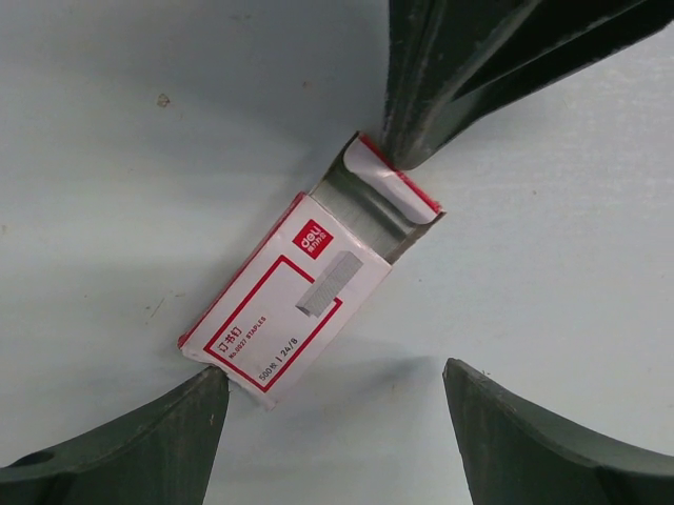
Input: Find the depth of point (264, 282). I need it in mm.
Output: Roughly 140 mm from the viewpoint.
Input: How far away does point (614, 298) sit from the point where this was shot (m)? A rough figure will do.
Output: Looks like 0.17 m.
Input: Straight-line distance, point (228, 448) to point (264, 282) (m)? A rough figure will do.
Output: Somewhere around 0.08 m.
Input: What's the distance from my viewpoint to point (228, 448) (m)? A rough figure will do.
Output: The depth is 0.17 m.
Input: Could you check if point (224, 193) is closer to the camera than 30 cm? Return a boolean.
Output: true
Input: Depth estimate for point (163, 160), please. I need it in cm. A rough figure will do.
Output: Roughly 13 cm.
